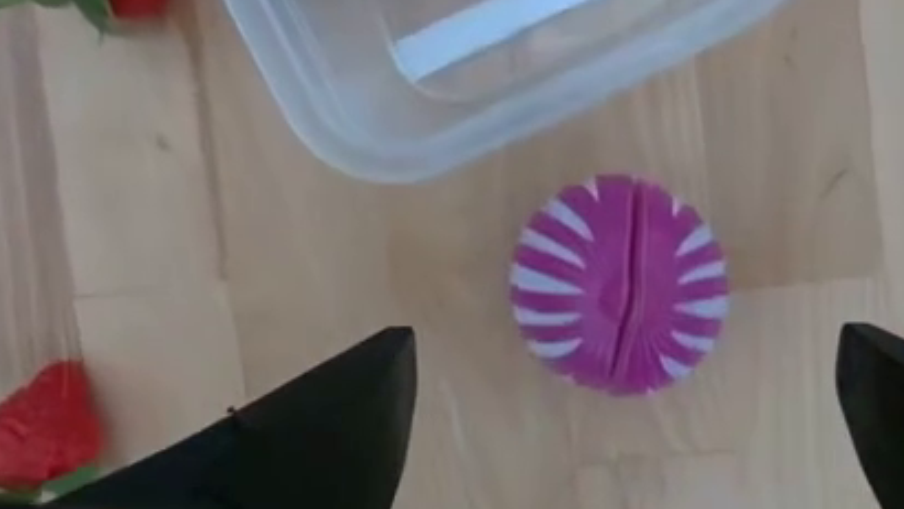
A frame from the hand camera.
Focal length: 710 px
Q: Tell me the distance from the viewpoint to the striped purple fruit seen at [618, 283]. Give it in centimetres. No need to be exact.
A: 16 cm
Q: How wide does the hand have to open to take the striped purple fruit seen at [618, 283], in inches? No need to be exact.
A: 2 in
